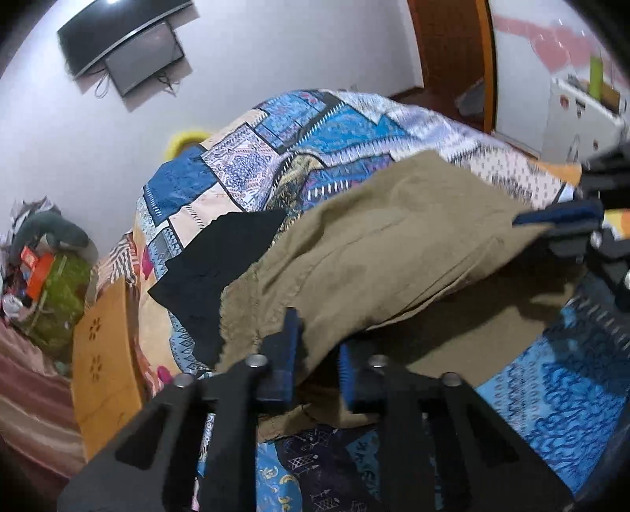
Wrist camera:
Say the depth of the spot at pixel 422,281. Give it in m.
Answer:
It's about 0.103 m away.
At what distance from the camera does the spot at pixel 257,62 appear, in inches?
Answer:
Roughly 42.9 in.
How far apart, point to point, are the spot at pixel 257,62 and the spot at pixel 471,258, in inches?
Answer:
approx 62.3 in
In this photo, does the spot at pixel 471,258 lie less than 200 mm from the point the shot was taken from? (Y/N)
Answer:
Y
